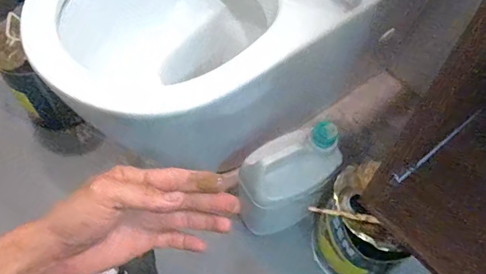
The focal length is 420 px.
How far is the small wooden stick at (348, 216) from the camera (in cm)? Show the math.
Endpoints: (308, 207), (379, 221)
Real span ~ 11.0 cm
Span in the image = sqrt((379 - 308)**2 + (221 - 207)**2) = 72 px
Depth = focal length * real span / span in the image = 420 * 11.0 / 72 = 64.2 cm
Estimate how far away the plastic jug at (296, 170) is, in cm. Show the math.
Endpoints: (240, 201), (342, 156)
Real span ~ 20.4 cm
Span in the image = sqrt((342 - 240)**2 + (201 - 156)**2) = 111 px
Depth = focal length * real span / span in the image = 420 * 20.4 / 111 = 77.2 cm
